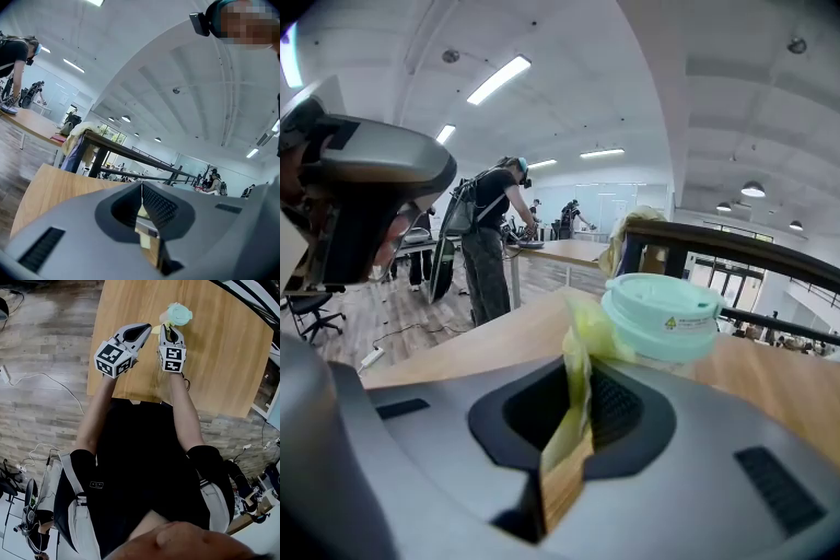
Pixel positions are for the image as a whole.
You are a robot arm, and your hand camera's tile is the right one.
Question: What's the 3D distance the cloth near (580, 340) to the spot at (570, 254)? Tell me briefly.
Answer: About 1.085 m, straight-line.

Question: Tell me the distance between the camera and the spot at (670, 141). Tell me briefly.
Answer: Approximately 1.406 m.

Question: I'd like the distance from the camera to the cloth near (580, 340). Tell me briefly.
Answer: Looks like 0.099 m.

